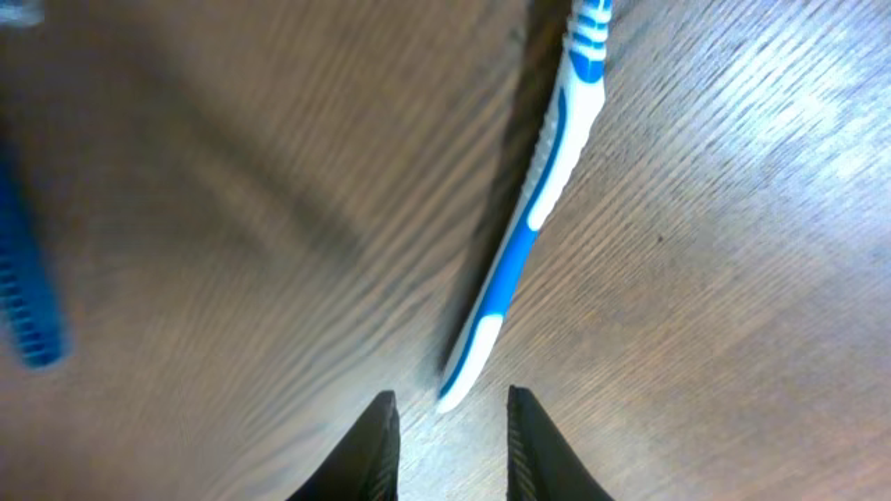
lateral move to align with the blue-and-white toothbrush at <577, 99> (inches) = 1.2 right
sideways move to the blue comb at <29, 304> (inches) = 4.8 left
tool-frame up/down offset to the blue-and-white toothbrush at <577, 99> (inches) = 2.4 up
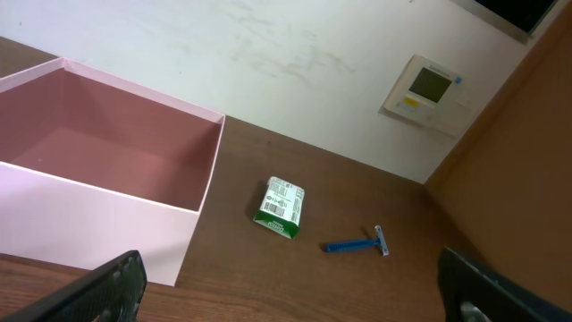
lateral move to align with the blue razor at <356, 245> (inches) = 4.0 right
